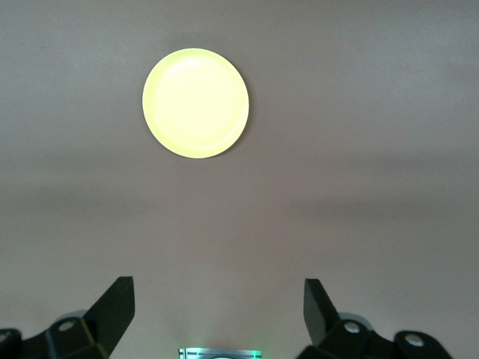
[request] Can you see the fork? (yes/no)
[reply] No
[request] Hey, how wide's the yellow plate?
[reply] 7.4 in
